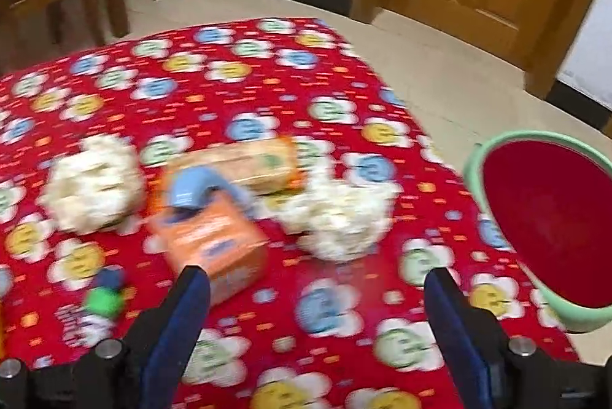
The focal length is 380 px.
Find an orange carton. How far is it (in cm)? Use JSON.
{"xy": [218, 240], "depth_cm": 18.1}
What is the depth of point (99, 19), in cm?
114.9
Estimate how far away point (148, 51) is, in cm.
35.8
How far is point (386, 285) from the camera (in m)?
0.224
